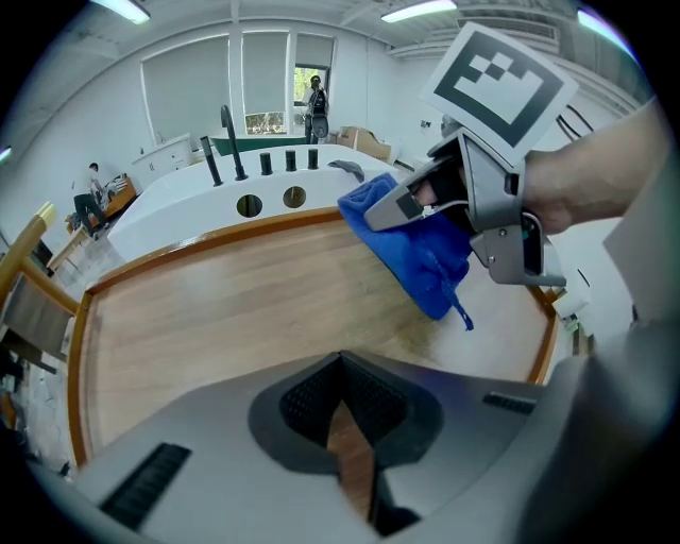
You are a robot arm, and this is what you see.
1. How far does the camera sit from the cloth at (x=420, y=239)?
14.3 cm.
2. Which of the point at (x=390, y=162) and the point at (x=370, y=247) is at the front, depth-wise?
The point at (x=370, y=247).
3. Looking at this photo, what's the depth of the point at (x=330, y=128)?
270.3 cm.
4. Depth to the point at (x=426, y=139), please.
242.8 cm.
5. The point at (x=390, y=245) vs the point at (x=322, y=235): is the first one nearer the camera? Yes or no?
Yes.
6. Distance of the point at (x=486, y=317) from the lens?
14.1 cm.
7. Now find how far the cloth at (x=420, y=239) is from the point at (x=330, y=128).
398.7 cm.
